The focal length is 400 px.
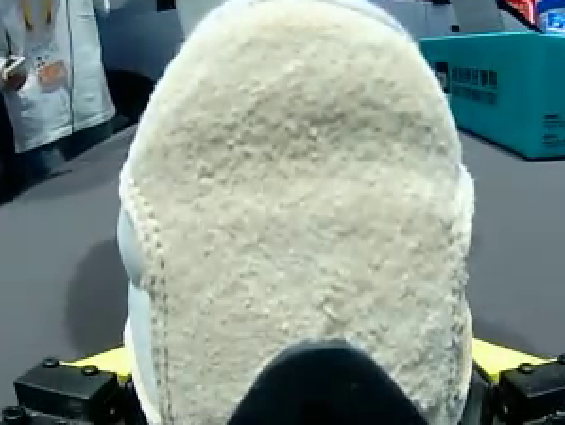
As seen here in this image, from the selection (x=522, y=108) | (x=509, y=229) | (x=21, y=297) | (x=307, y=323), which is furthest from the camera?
(x=522, y=108)

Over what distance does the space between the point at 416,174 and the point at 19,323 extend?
219 millimetres

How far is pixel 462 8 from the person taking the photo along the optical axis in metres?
0.773

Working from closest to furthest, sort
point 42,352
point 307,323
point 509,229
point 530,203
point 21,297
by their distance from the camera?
point 307,323, point 42,352, point 21,297, point 509,229, point 530,203

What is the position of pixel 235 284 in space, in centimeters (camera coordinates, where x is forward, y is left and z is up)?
(6.8, 0.8, -1.2)

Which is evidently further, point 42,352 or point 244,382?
point 42,352

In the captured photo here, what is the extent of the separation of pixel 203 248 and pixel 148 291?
0.046 ft

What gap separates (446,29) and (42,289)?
2818mm

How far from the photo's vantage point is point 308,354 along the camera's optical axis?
6.0 cm

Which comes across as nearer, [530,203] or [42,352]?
[42,352]

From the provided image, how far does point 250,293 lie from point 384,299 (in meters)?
0.023

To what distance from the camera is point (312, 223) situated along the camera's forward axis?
0.069 metres

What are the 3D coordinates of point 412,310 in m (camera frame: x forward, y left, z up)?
(0.070, -0.024, -0.018)

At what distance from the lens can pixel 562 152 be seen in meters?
0.367

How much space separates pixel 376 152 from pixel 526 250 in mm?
194

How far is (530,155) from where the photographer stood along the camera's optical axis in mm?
373

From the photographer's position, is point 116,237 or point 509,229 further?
point 116,237

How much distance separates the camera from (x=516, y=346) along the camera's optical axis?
0.457 ft

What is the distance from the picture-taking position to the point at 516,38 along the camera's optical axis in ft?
1.156

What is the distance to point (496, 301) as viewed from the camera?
0.561ft

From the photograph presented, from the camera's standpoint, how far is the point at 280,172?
0.070 metres

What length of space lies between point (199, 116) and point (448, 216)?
5.0 centimetres

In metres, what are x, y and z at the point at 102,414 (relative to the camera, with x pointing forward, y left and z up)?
(0.073, 0.039, -0.044)
